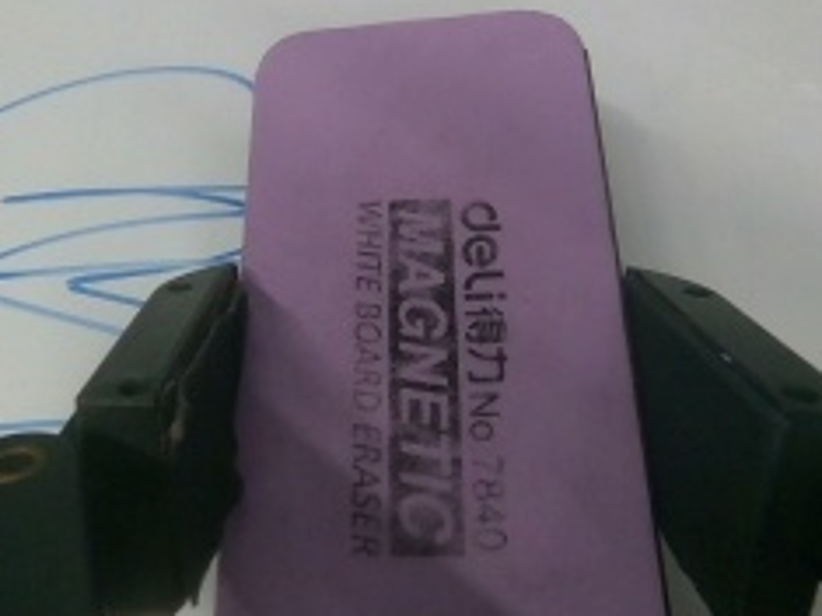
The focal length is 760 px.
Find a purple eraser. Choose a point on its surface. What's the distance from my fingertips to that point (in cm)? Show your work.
Where the fingertips would meet: at (412, 330), depth ≈ 11.2 cm
Purple eraser: at (442, 575), depth ≈ 7.6 cm
Forward = object depth − fingertip depth = 7.6 − 11.2 = -3.6 cm
Right of the fingertips ≈ 0.0 cm
Down from the fingertips ≈ 2.2 cm
Total distance = √(forward² + right² + down²) = √((-3.6)² + 0.0² + 2.2²) = 4.2 cm
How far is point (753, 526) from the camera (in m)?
0.066
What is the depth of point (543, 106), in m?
0.093
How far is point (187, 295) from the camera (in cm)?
8.6
